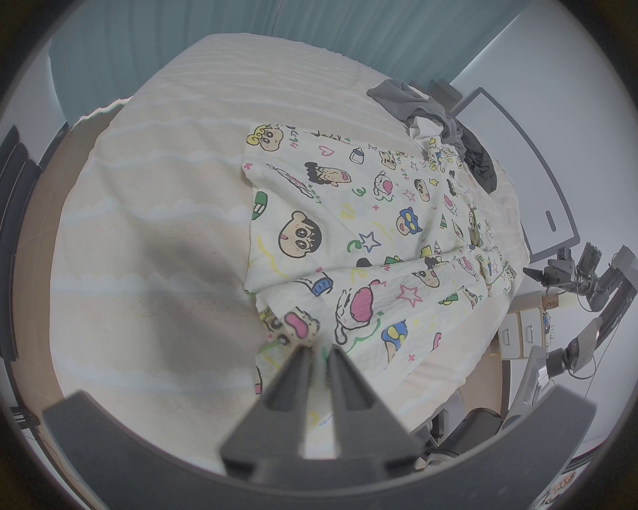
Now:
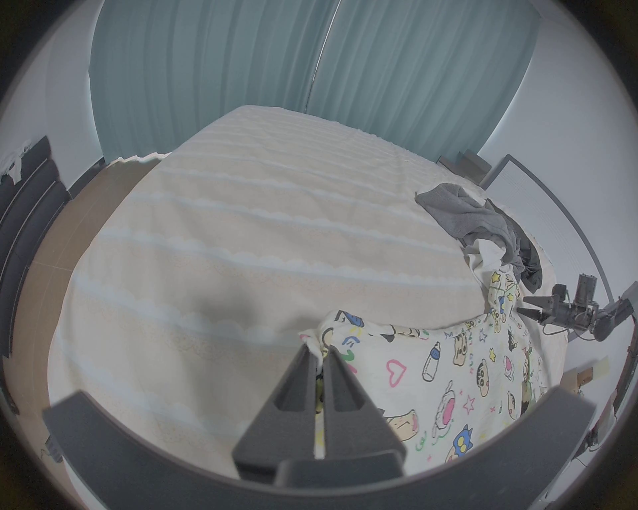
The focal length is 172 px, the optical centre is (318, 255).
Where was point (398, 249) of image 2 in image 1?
[343, 108]
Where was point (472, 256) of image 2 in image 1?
[411, 129]
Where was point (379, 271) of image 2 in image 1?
[325, 112]
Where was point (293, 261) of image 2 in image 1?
[267, 101]
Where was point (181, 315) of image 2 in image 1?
[198, 120]
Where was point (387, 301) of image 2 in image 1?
[330, 123]
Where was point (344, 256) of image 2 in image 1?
[300, 102]
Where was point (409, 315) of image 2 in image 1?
[347, 133]
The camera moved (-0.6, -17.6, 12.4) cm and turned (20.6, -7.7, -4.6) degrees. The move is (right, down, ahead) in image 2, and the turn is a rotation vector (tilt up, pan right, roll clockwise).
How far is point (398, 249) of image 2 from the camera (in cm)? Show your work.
Same point in image 1: (343, 108)
Lens distortion: too large to triangulate
Depth ≈ 25.4 cm
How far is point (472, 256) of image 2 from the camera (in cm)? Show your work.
Same point in image 1: (411, 129)
Lens distortion: too large to triangulate
Depth ≈ 29.7 cm
